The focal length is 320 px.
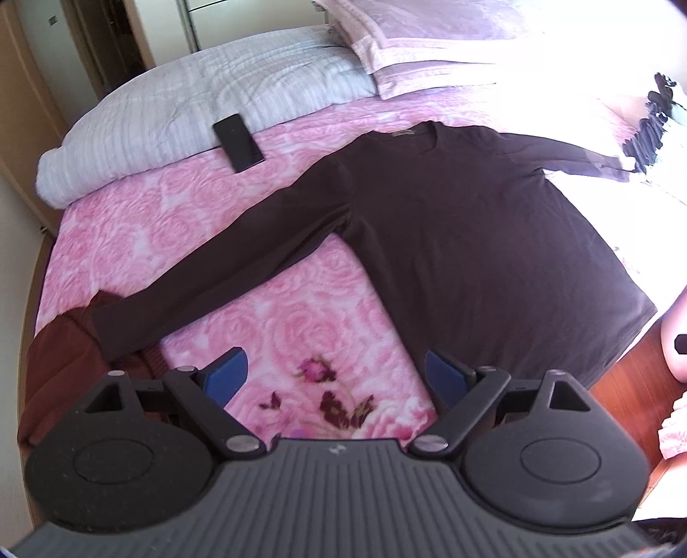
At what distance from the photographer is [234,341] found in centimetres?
41.9

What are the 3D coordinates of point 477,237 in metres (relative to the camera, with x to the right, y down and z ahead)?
(0.233, -0.069, 0.496)

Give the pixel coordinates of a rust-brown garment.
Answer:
(56, 373)

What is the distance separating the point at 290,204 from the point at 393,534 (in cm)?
55.7

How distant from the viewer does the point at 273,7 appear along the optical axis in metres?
1.440

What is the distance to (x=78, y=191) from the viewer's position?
0.609 m

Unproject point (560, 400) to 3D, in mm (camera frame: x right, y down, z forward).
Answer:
(69, 38, 76)

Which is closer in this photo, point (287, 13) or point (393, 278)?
point (393, 278)

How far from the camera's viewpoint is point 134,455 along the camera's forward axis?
4.9cm

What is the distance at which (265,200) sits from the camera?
0.570 m

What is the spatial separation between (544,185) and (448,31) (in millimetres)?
524

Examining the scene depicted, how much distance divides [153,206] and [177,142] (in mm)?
177

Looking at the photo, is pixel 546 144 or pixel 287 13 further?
pixel 287 13

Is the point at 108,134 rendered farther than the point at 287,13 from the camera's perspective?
No

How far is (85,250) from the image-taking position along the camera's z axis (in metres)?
0.541

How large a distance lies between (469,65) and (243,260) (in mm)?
843

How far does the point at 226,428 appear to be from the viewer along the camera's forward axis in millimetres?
66

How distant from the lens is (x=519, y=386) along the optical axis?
0.272ft
